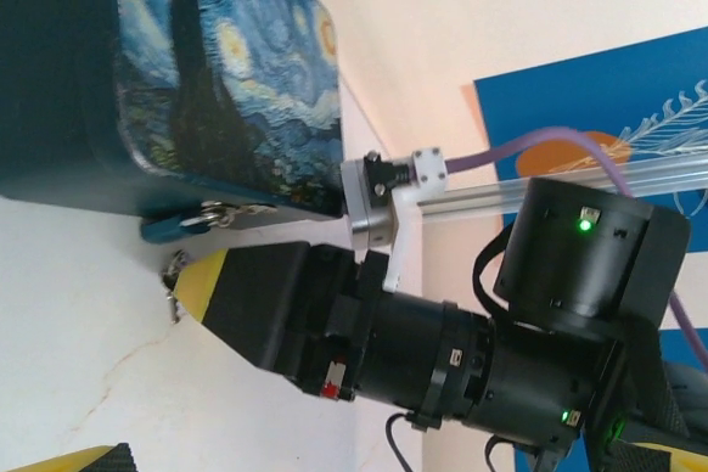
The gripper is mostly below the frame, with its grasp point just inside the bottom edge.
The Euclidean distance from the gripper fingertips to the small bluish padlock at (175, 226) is 7.0 inches.
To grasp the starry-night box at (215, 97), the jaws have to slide left.
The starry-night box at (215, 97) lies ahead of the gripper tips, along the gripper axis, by 5.1 inches.
